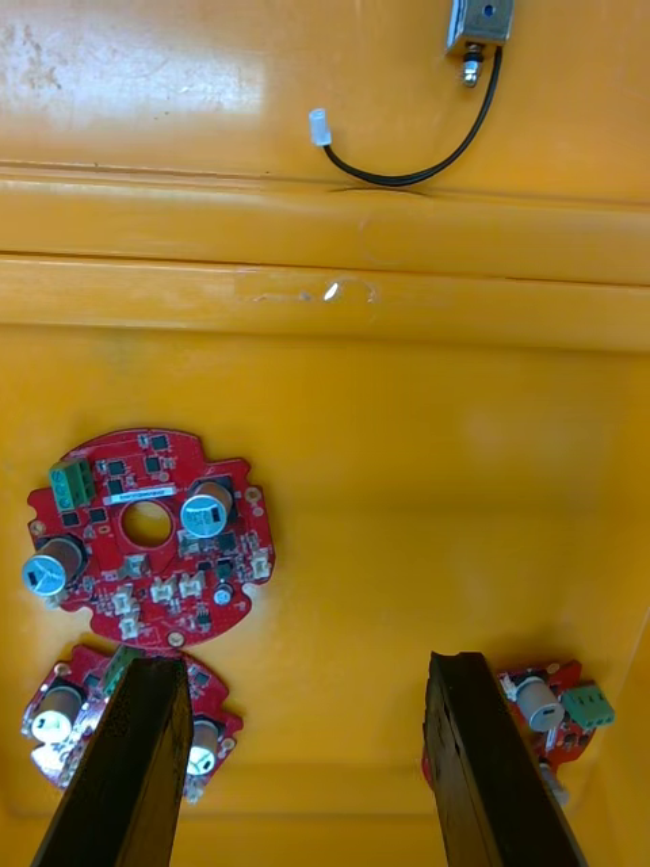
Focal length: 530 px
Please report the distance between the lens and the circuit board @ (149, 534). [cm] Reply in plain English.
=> In camera coordinates, the circuit board @ (149, 534) has a depth of 20.6 cm.
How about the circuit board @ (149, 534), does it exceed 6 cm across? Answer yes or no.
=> yes
